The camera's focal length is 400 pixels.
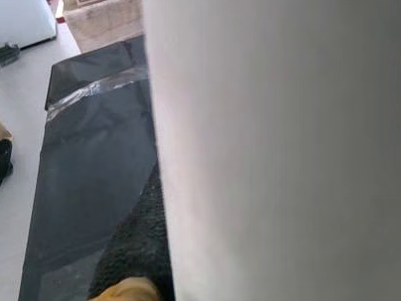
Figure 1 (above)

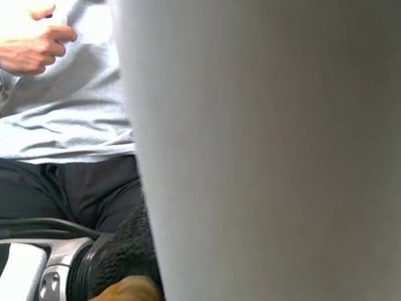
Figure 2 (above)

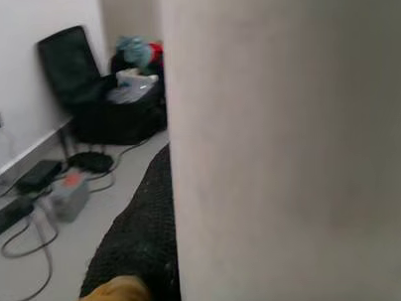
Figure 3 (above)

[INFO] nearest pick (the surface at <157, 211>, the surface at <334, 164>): The surface at <334, 164>.
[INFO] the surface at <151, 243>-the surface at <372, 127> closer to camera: The surface at <372, 127>.
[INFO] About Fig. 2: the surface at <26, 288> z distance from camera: 30.5 cm.
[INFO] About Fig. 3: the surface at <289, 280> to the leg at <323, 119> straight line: 2.5 cm.
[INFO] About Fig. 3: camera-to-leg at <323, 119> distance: 4.6 cm.
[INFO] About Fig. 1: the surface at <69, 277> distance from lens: 32.9 cm.
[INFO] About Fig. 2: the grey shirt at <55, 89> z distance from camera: 84.2 cm.
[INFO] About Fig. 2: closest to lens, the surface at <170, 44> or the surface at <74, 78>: The surface at <170, 44>.
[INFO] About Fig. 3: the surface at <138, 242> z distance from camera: 7.3 cm.
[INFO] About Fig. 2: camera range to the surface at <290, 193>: 5.2 cm.
